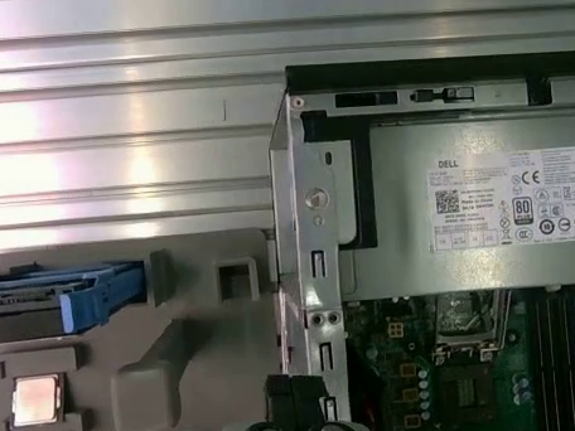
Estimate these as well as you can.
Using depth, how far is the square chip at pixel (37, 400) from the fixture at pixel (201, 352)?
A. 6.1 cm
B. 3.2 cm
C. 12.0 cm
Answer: C
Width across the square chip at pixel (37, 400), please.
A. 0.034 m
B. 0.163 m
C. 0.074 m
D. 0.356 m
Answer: A
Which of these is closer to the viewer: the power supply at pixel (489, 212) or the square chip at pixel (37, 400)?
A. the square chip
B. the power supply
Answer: B
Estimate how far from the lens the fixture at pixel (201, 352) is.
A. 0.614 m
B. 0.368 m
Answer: B
